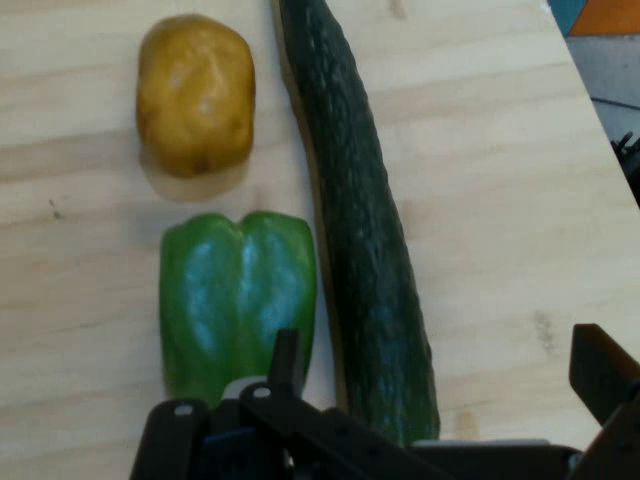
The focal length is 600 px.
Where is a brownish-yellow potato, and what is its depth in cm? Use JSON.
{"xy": [196, 74], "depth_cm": 29.0}
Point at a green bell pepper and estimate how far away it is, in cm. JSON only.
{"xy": [238, 282], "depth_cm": 22.7}
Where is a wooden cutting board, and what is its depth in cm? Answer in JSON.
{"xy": [518, 210], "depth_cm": 32.2}
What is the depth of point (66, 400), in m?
0.279
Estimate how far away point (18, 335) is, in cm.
29.1
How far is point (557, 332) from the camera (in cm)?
29.5
